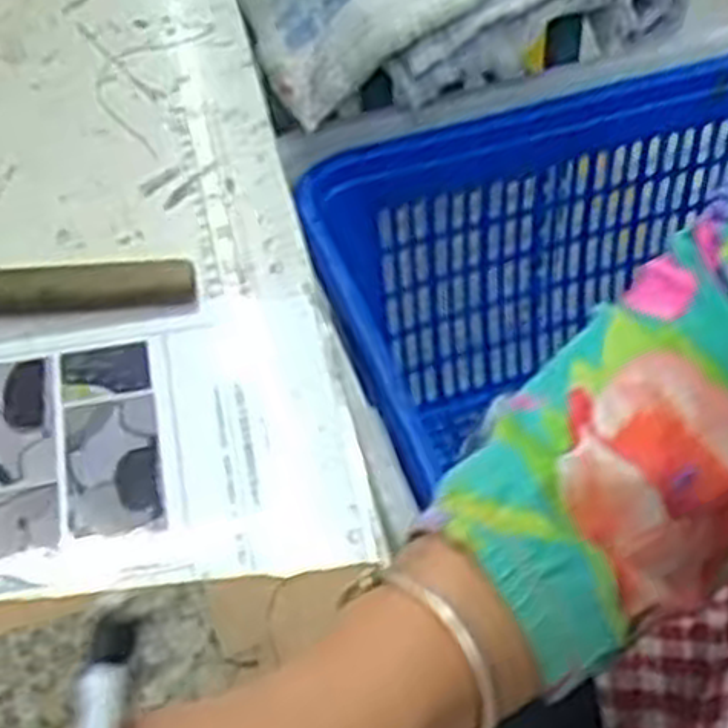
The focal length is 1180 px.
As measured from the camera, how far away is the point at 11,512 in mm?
484

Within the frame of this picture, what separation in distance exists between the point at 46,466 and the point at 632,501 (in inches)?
10.03

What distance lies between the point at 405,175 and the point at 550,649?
0.911m

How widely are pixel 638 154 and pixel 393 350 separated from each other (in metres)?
0.347

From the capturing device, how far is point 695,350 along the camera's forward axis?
0.387 metres

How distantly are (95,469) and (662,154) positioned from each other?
3.213ft

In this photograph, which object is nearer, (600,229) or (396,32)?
(396,32)

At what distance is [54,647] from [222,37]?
0.421 m

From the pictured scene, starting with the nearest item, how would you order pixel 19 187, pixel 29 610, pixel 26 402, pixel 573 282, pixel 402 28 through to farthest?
pixel 29 610, pixel 26 402, pixel 19 187, pixel 402 28, pixel 573 282

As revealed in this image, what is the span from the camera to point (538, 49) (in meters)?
1.216

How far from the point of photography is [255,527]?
18.60 inches

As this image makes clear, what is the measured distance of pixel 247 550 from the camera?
466 mm

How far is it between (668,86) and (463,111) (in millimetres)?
228

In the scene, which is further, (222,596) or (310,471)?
(310,471)

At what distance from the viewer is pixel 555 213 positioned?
4.391 feet

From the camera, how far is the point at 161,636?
16.21 inches

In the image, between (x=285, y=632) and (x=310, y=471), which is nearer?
(x=285, y=632)

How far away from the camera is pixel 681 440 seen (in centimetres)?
37.1

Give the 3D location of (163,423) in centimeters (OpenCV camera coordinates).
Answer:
(-8.7, 2.6, 51.1)

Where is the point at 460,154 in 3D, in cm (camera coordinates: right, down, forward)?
(10.0, -21.6, 123.0)

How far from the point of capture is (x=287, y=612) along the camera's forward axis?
44.5 centimetres

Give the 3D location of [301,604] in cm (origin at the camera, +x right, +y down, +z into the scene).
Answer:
(-2.4, 9.2, 44.7)

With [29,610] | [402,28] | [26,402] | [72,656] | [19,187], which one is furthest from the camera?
[402,28]
